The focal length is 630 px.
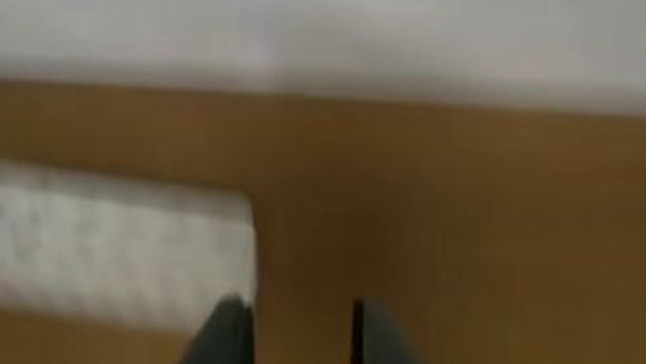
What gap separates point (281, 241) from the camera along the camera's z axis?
0.476 metres

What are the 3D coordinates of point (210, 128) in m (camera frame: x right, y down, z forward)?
(-0.094, -0.045, 0.517)

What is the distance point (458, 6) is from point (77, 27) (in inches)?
12.04

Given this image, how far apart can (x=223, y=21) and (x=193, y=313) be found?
0.225 m

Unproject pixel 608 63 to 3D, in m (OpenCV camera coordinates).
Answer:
(0.242, -0.101, 0.531)

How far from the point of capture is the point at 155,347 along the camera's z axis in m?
0.431

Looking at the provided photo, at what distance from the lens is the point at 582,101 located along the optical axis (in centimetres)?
56.1

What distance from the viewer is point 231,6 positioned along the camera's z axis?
1.556ft

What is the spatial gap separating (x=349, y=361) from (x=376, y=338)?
0.362m

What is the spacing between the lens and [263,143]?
0.514 meters

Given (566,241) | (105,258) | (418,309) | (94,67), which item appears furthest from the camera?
(94,67)

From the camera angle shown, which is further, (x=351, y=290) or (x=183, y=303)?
(x=351, y=290)

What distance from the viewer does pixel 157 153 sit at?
502mm

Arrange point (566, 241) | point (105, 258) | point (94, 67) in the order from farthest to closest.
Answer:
point (94, 67) > point (566, 241) > point (105, 258)

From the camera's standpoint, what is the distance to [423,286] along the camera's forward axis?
46.7 cm

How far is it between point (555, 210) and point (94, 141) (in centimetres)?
37.6

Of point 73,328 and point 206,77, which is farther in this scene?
point 206,77

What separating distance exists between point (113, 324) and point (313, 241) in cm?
15.5

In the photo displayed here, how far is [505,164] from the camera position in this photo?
52.4cm

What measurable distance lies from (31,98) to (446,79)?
1.179 feet

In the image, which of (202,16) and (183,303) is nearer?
(183,303)

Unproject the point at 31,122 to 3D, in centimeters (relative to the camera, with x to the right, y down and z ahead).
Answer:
(-24.3, -4.9, 50.8)

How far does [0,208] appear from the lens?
380 millimetres
